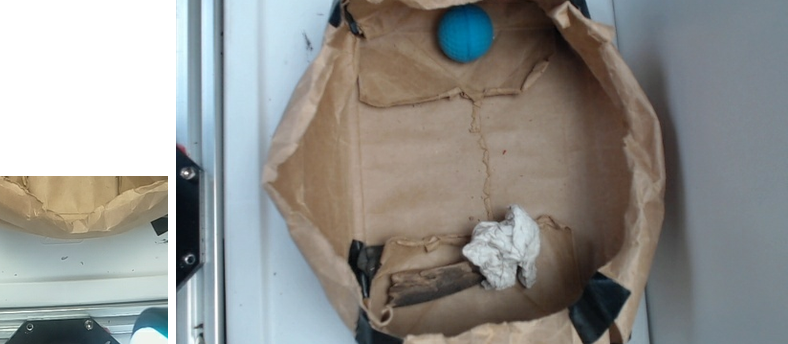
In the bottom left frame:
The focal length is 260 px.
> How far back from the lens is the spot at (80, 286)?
Roughly 0.290 m
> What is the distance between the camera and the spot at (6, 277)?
Roughly 0.276 m
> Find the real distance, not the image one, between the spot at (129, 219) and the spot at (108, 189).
Roughly 0.122 m
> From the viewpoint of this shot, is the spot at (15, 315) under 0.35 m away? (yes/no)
Yes
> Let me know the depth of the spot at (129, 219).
Roughly 0.187 m
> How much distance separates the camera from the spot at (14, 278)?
Roughly 0.278 m
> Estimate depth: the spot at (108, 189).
Roughly 0.297 m
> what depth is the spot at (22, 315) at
Roughly 0.278 m
